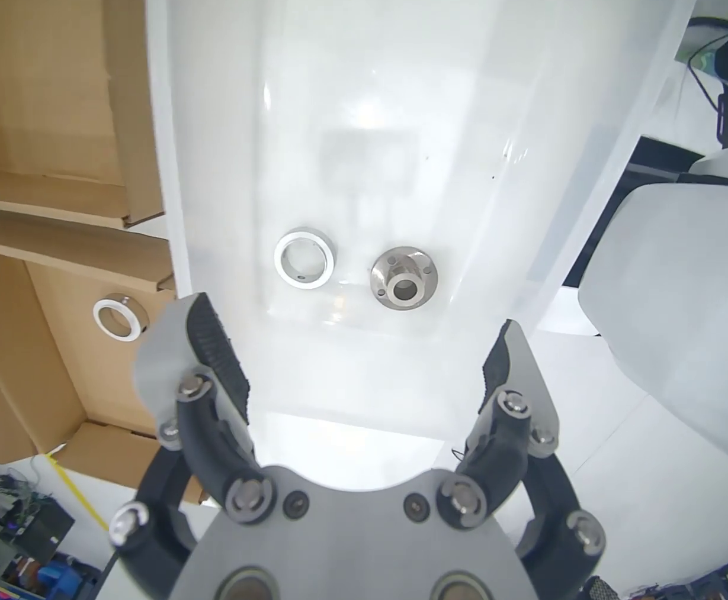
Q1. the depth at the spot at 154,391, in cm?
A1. 7.4 centimeters

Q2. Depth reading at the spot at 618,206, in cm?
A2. 29.0 centimeters

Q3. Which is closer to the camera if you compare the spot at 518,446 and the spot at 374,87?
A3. the spot at 518,446

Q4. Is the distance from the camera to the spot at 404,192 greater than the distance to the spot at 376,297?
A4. no

